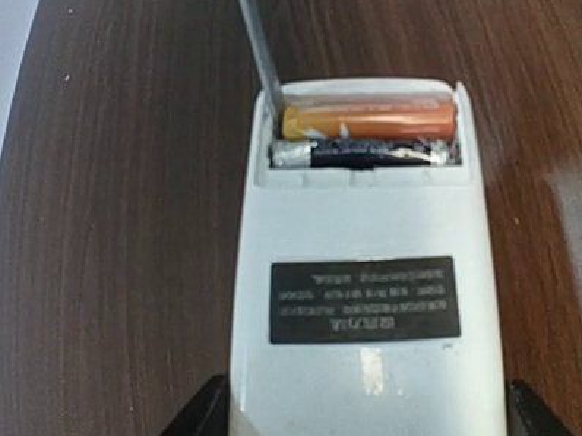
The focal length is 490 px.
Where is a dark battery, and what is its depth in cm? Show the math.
Position in the image: (353, 154)
Endpoints: (271, 154), (452, 154)
Size in the image = 452 − 271 = 181 px
Actual size ≈ 4.2 cm
Depth = focal length × actual size ÷ size in the image = 490 × 4.2 ÷ 181 = 11.4 cm
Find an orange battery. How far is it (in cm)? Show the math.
Position in the image: (401, 117)
Endpoints: (282, 118), (455, 118)
Size in the image = 455 − 282 = 173 px
Actual size ≈ 4.2 cm
Depth = focal length × actual size ÷ size in the image = 490 × 4.2 ÷ 173 = 11.9 cm
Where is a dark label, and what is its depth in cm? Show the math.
Position in the image: (375, 300)
Endpoints: (269, 305), (456, 297)
Size in the image = √((456 − 269)² + (305 − 297)²) = 187 px
Actual size ≈ 3.6 cm
Depth = focal length × actual size ÷ size in the image = 490 × 3.6 ÷ 187 = 9.4 cm
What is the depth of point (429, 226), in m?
0.099
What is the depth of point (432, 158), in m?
0.112
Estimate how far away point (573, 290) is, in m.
0.158
